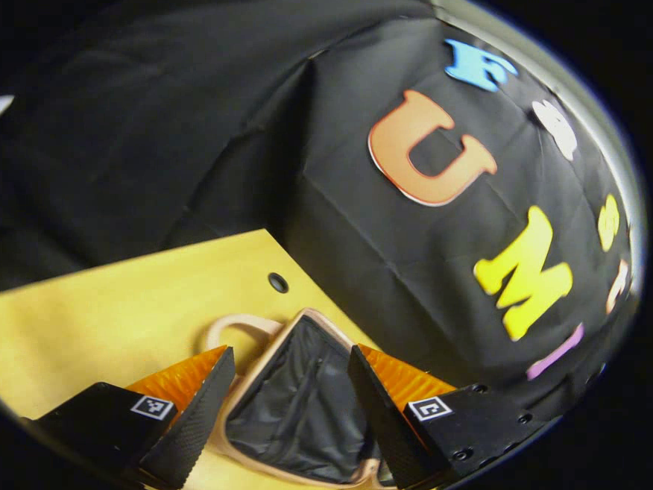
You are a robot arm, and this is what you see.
Prompt: What is the depth value of the spot at pixel x=159, y=175?
Response: 0.454 m.

Prompt: Which one's nearer, the spot at pixel x=182, y=196 or the spot at pixel x=163, y=277?
Response: The spot at pixel x=163, y=277.

Prompt: If I'm looking through this camera, how far away is the spot at pixel x=368, y=228?
Response: 0.544 m.

Prompt: If you measured from the camera, would the spot at pixel x=265, y=209 or the spot at pixel x=455, y=181 be closer?
Response: The spot at pixel x=455, y=181.

Prompt: how far between the spot at pixel x=455, y=181 and the spot at pixel x=265, y=221
Response: 0.498 m.

